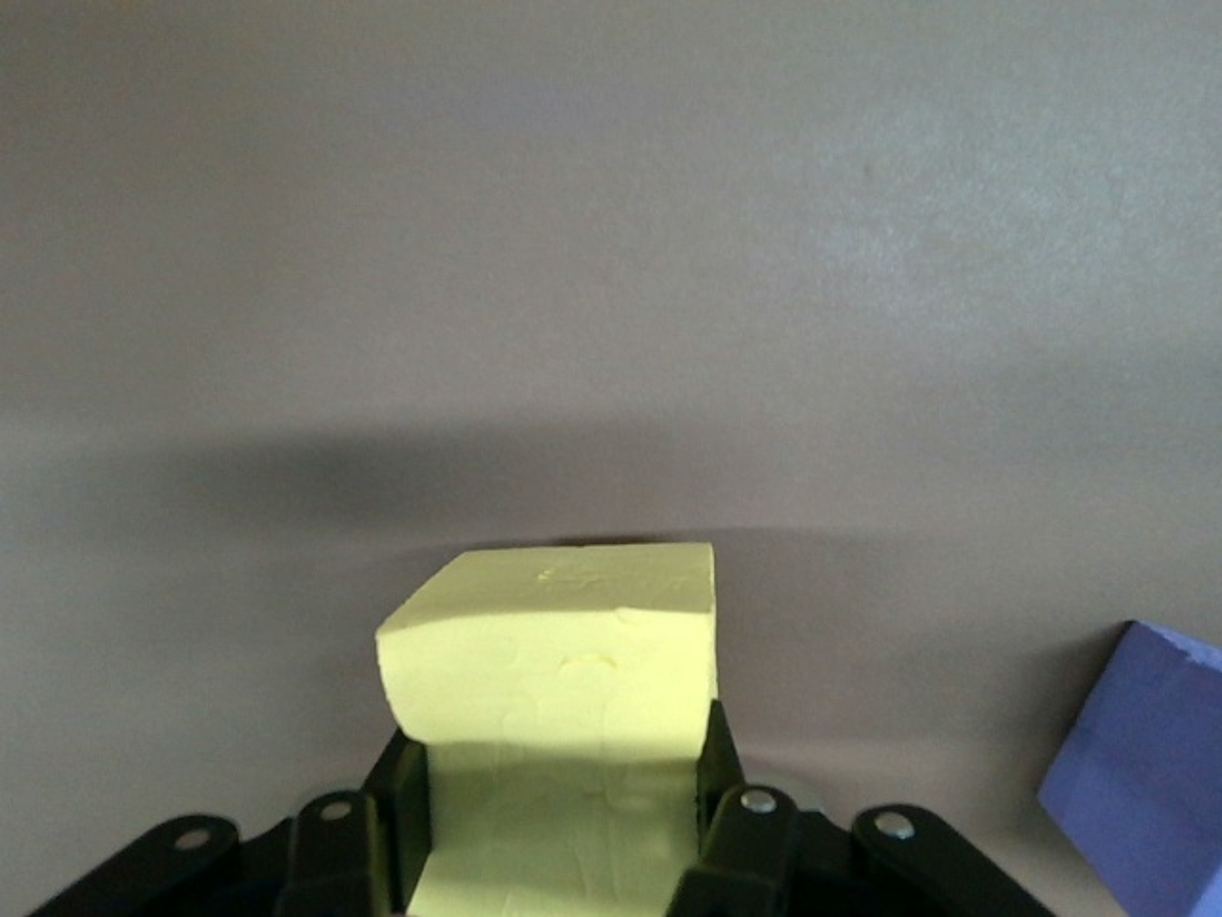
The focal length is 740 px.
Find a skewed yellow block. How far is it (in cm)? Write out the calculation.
Pixel: (548, 669)
Opposite edges: (403, 730), (703, 730)
Size in pixels = 703 − 403 = 300 px
Actual size ≈ 5.7 cm
Distance = focal length × actual size ÷ size in pixels = 740 × 5.7 ÷ 300 = 14.1 cm
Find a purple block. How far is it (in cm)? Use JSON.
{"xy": [1131, 788], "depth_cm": 17.6}
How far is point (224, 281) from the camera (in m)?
0.22
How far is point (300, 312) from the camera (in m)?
0.21
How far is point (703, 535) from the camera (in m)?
0.21
